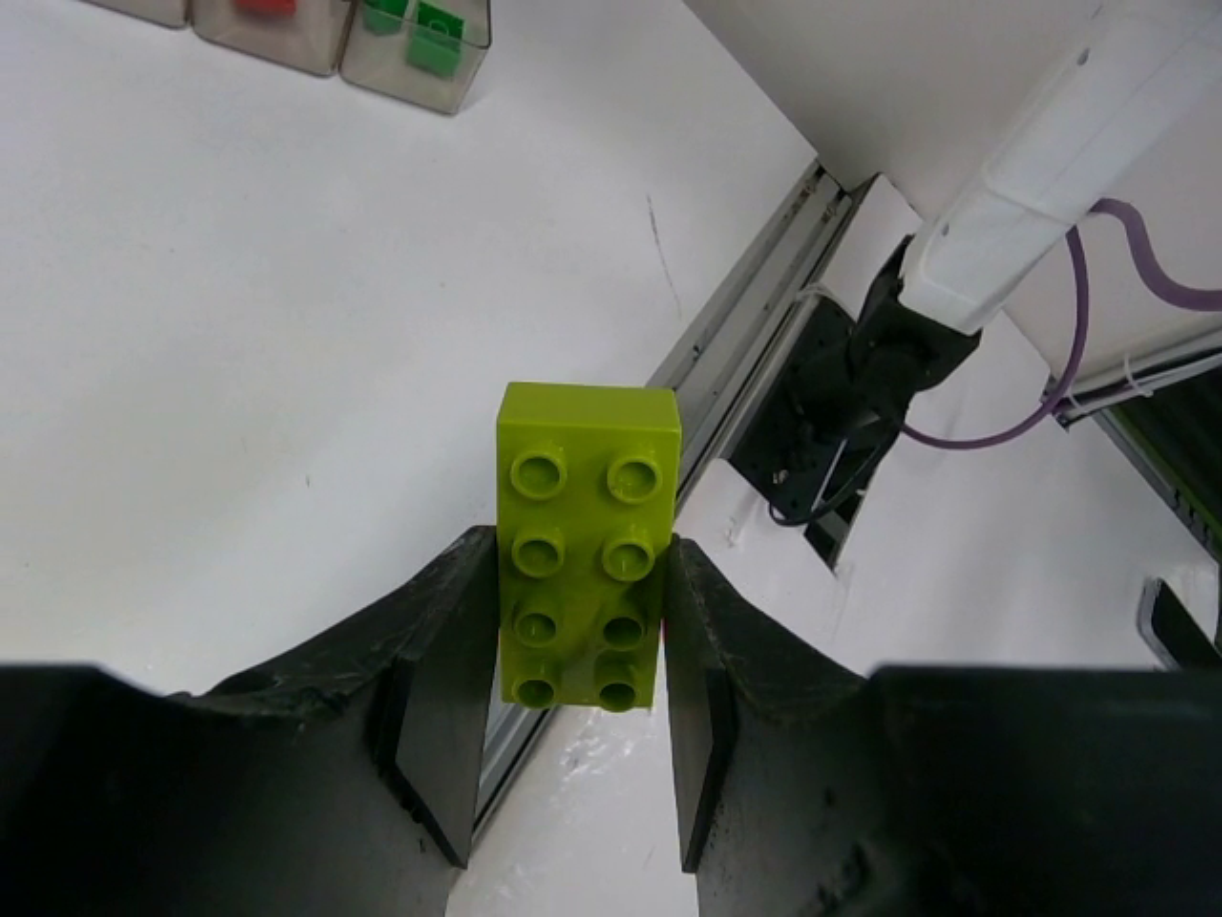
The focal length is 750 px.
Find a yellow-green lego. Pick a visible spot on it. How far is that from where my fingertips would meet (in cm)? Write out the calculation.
Where the fingertips would meet: pixel (580, 549), depth ≈ 14.9 cm
Yellow-green lego: pixel (587, 457), depth ≈ 12.9 cm
Ahead = object depth - fingertip depth = 12.9 - 14.9 = -2.0 cm
Right of the fingertips ≈ 0.2 cm
Down from the fingertips ≈ -1.8 cm
Total distance = sqrt(ahead^2 + right^2 + down^2) = sqrt((-2.0)^2 + 0.2^2 + (-1.8)^2) = 2.7 cm
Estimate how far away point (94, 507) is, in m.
0.32
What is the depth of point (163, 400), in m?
0.35
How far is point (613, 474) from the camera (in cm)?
12.8
